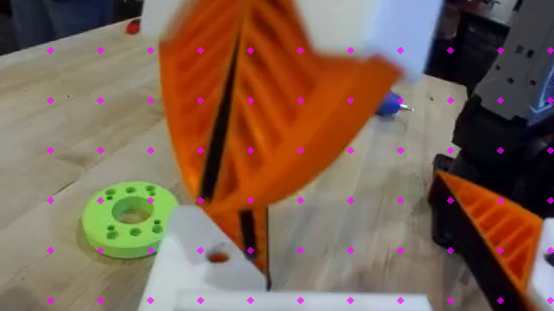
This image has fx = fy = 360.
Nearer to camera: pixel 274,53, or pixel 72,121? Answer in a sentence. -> When pixel 274,53 and pixel 72,121 are compared by distance to the camera, the closer is pixel 274,53.
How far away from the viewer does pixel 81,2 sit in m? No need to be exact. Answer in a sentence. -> From the viewpoint of this photo, pixel 81,2 is 1.12 m away.
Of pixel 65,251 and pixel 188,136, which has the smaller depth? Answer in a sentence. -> In the depth comparison of pixel 65,251 and pixel 188,136, the closer one is pixel 188,136.
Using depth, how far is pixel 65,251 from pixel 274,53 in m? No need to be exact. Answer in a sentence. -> The vector from pixel 65,251 to pixel 274,53 has a length of 0.30 m.
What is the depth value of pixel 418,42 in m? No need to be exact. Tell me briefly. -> The distance from the camera to pixel 418,42 is 0.10 m.
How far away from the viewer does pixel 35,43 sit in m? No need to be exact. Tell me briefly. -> Pixel 35,43 appears at a camera distance of 1.22 m.
